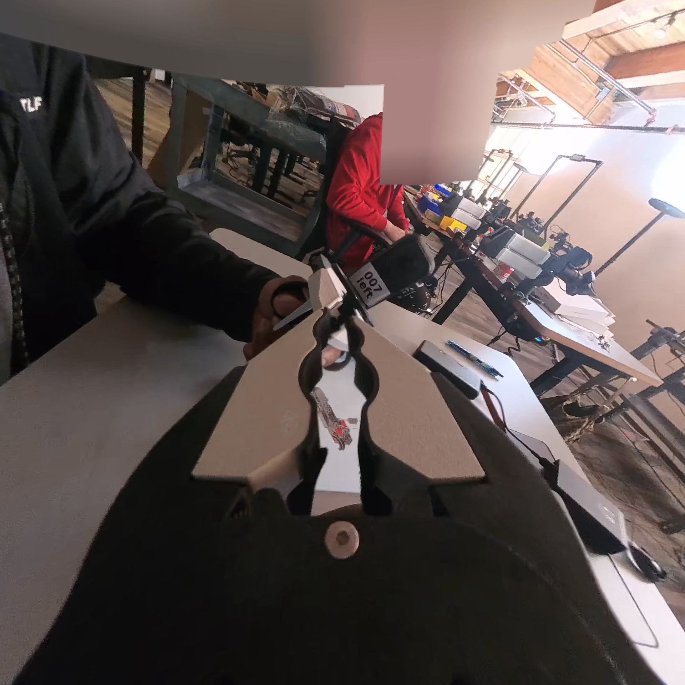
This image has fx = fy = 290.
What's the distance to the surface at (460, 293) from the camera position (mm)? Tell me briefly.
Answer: Maybe 2174 mm.
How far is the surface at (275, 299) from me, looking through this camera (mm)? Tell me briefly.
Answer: Looks like 285 mm.
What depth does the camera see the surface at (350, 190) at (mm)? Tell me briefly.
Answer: 1123 mm or so.
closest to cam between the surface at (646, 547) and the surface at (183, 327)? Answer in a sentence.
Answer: That would be the surface at (183, 327).
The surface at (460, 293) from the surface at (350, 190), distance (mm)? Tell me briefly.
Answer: Somewhere around 1375 mm.
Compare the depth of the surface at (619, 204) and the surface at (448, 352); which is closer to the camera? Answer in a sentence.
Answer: The surface at (448, 352) is nearer.
